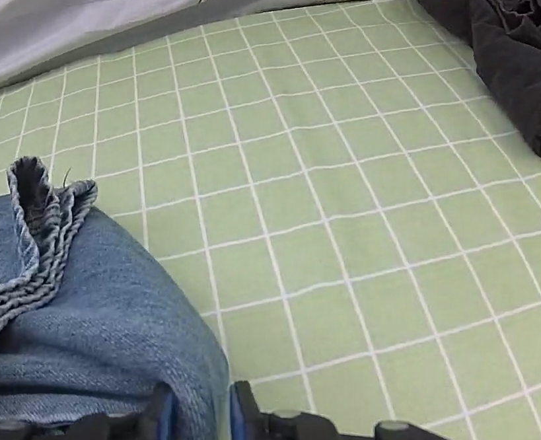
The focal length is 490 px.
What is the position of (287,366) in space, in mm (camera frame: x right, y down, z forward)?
(10, 77, 253)

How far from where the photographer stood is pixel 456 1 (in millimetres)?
398

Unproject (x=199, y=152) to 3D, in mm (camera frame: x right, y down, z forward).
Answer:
(-53, -52, 371)

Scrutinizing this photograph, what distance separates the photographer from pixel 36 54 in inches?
18.61

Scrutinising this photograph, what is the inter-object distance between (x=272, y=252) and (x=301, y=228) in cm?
2.5

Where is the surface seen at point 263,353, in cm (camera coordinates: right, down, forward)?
(-0.3, 7.1, 25.9)

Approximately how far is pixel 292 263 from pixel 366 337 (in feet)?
0.215

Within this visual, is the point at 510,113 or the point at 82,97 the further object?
the point at 82,97

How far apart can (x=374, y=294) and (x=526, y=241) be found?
11.3cm

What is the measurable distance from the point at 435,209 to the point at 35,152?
33.0 centimetres

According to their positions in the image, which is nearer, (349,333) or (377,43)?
(349,333)

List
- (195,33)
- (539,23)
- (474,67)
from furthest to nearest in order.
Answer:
(195,33) → (474,67) → (539,23)

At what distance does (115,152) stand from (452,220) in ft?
0.853

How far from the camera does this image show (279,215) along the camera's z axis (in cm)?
32.2

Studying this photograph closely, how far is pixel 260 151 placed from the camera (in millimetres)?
365

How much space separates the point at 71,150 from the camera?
39.3 cm

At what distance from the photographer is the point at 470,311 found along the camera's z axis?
26.4cm

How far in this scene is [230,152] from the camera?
0.368m

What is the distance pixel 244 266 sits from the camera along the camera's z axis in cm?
29.9

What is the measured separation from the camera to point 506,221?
304 mm

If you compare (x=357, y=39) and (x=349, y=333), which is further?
(x=357, y=39)

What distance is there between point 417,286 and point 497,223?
0.258 feet

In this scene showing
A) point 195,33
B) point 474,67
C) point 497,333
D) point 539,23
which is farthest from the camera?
point 195,33
